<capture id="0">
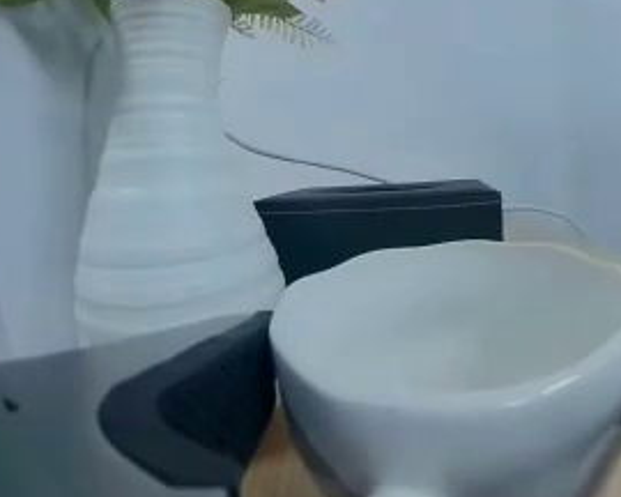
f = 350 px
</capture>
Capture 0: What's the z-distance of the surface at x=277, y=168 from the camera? About 931 millimeters
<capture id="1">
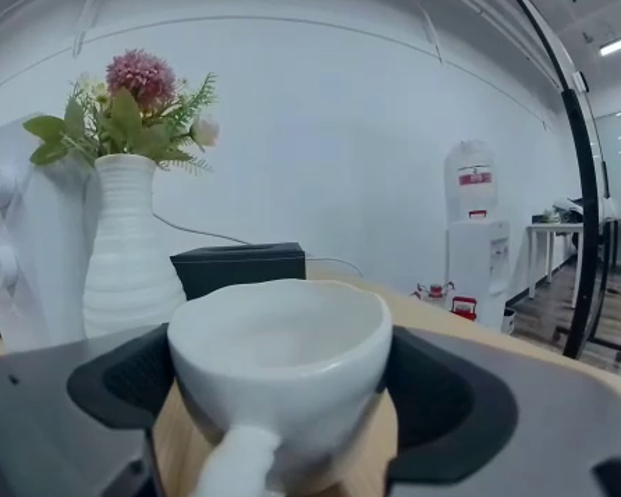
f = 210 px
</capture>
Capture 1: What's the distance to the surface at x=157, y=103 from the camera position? About 135 millimeters
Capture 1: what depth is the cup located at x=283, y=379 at About 51 millimeters
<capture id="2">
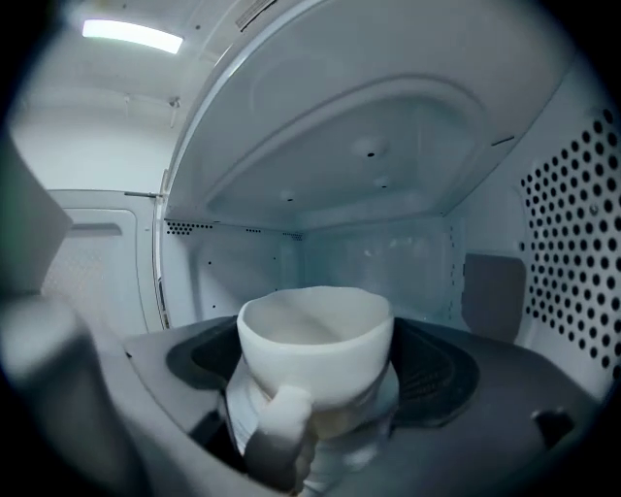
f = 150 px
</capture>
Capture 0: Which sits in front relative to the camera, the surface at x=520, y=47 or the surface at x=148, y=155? The surface at x=148, y=155
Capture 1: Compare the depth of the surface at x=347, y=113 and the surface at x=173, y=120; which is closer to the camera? The surface at x=173, y=120
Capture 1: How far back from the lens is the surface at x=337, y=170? About 1030 millimeters
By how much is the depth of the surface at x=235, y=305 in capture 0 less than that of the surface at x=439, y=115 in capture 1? 1091 millimeters
